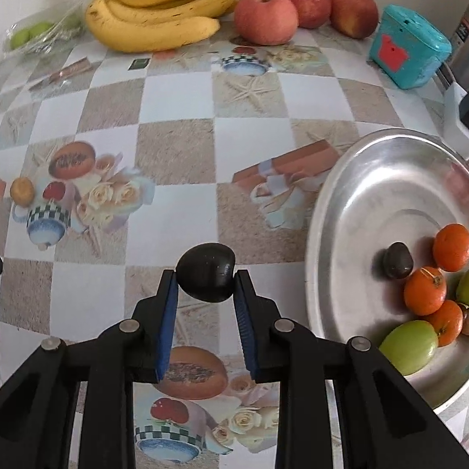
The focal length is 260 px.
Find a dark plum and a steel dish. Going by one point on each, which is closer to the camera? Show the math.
Dark plum: pixel (206, 272), depth ~ 10.7 cm
Steel dish: pixel (364, 196), depth ~ 17.6 cm
Depths: 10.7 < 17.6
Answer: dark plum
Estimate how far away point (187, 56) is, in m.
0.247
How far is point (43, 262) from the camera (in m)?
0.185
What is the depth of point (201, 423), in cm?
13.5
